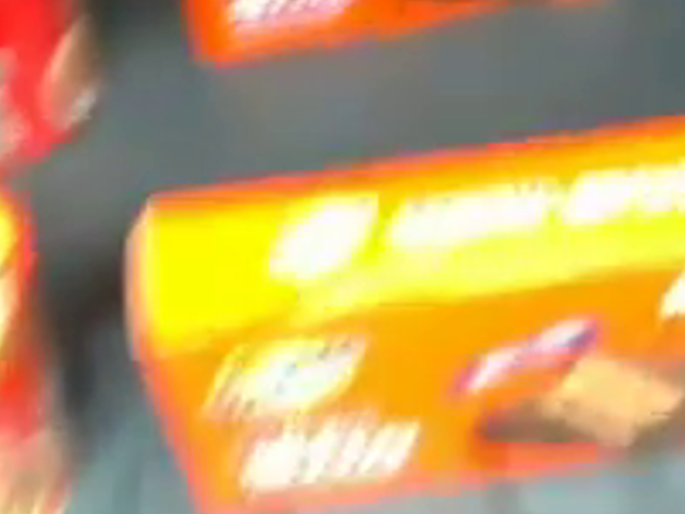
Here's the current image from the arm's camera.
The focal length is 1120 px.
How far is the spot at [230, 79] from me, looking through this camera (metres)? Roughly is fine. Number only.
0.46
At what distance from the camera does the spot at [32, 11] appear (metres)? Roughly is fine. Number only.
0.38
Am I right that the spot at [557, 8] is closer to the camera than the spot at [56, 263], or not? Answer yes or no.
no
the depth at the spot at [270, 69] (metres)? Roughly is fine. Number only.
0.46
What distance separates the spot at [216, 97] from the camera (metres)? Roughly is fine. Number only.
0.45
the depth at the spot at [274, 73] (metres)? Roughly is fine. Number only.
0.46
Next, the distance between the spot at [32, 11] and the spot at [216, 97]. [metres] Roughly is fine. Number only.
0.09
